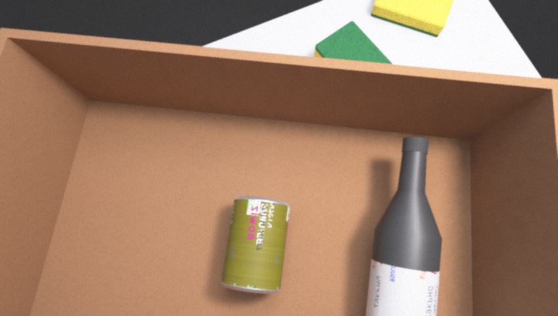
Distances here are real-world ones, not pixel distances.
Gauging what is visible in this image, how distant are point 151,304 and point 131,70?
12.02 inches

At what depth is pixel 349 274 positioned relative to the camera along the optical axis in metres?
0.469

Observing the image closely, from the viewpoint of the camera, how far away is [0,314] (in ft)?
1.381

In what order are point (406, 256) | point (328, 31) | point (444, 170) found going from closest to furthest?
1. point (406, 256)
2. point (444, 170)
3. point (328, 31)

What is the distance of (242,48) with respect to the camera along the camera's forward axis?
0.567 metres

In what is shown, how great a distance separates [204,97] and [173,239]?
7.95 inches

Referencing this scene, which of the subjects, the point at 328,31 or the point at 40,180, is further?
the point at 328,31

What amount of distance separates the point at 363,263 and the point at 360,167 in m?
0.132

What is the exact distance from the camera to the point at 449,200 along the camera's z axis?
0.490m

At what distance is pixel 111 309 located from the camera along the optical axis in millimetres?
467

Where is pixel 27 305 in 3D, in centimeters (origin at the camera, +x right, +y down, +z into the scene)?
(-33.2, 19.5, 46.3)

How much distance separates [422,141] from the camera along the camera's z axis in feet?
1.373

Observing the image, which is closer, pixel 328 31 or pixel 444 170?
pixel 444 170

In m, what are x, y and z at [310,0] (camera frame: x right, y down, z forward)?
(0.142, -0.698, 1.560)

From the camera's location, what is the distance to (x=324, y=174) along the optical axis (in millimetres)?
505

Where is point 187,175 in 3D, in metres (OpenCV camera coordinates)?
(-0.134, 0.025, 0.512)

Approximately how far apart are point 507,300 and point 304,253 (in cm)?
23.7

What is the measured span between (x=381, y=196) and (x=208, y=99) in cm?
27.8

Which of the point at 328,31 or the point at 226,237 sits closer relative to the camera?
the point at 226,237

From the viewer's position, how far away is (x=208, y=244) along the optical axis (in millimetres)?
485

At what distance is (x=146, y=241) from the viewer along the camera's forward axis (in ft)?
1.605

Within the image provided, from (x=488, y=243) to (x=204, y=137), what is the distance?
406 mm

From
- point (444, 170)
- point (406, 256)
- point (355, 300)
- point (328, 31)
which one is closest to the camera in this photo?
point (406, 256)
